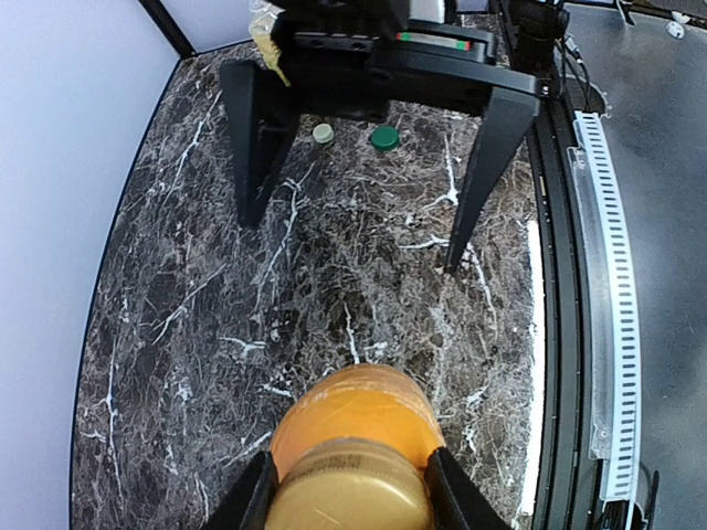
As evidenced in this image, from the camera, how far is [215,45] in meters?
0.81

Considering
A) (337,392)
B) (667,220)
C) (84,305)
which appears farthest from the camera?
(84,305)

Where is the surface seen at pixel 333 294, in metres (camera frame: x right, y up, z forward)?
(-0.014, -0.035, 0.470)

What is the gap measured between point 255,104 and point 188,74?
2.438ft

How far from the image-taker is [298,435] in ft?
0.34

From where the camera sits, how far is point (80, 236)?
0.57m

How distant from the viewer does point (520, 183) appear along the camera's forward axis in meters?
0.46

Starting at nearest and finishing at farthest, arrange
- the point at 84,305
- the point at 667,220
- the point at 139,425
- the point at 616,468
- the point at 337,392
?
the point at 337,392
the point at 616,468
the point at 667,220
the point at 139,425
the point at 84,305

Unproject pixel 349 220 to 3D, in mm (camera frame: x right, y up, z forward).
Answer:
(7, 61, 499)

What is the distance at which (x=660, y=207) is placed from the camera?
1.280ft

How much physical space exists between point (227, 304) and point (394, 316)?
0.23 m

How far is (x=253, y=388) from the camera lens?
45.4 cm

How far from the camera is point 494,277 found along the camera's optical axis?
1.399 feet

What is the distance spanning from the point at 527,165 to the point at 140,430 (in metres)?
0.67

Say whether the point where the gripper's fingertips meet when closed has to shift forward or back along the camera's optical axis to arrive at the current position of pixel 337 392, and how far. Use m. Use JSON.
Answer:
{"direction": "forward", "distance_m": 0.022}

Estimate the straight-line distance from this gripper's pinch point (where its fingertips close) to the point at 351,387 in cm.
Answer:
2.9

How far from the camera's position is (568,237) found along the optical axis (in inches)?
16.38

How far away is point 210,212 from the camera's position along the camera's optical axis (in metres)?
0.56

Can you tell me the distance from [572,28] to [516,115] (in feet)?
2.19

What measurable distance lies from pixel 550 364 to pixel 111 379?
0.63m

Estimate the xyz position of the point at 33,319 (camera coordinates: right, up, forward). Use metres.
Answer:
(-0.506, -0.087, 0.470)

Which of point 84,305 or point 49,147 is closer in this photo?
point 49,147

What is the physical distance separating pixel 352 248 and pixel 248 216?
317mm

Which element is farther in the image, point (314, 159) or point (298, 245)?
point (314, 159)

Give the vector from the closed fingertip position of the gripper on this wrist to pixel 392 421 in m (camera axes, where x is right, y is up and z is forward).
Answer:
(0.011, 0.010, 0.008)

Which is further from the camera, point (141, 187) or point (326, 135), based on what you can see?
point (141, 187)

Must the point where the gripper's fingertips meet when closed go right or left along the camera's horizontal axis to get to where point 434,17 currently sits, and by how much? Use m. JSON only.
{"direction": "right", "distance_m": 0.038}
